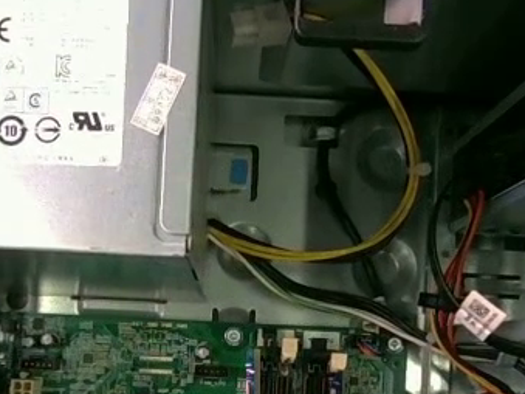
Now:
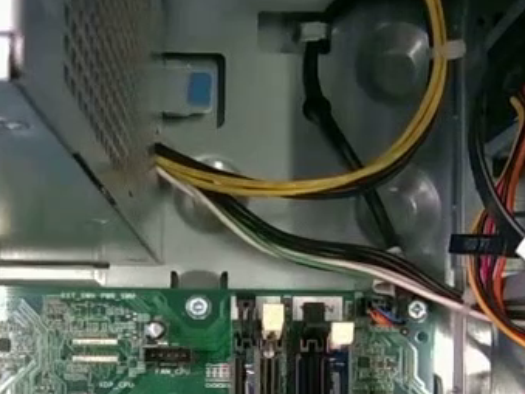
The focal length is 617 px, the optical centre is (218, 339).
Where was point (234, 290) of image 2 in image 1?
[260, 325]
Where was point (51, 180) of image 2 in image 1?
[170, 275]
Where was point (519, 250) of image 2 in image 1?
[456, 315]
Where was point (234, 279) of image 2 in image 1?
[260, 316]
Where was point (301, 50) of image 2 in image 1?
[315, 145]
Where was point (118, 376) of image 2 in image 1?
[172, 384]
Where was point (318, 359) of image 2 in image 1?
[320, 378]
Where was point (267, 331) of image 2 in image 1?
[284, 357]
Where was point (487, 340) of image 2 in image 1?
[446, 367]
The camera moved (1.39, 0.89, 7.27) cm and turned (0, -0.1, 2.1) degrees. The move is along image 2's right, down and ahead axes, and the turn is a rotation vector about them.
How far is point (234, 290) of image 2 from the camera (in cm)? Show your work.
Same point in image 1: (260, 325)
Lens distortion: small
Without the rotation = (260, 325) rotated by (0, 0.1, -2.1) degrees = (261, 323)
Disparity in y = 323 - 290 = 33 px
Pixels from centre = 323 - 339 = -16 px
Depth = (focal length * move down - pixels from centre * move ahead) / disparity = (617 * 0.89 - (-16) * 7.27) / 33 = (549.13 - (-116.32)) / 33 = 665.45 / 33 = 20.2 cm
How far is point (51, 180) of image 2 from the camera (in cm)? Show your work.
Same point in image 1: (170, 275)
Lens distortion: small
Without the rotation = (170, 275) rotated by (0, 0.1, -2.1) degrees = (169, 277)
Disparity in x = 169 - 51 = 118 px
Pixels from centre = 169 - 218 = -49 px
Depth = (focal length * move right - pixels from centre * move ahead) / disparity = (617 * 1.39 - (-49) * 7.27) / 118 = (857.63 - (-356.23)) / 118 = 1213.86 / 118 = 10.3 cm
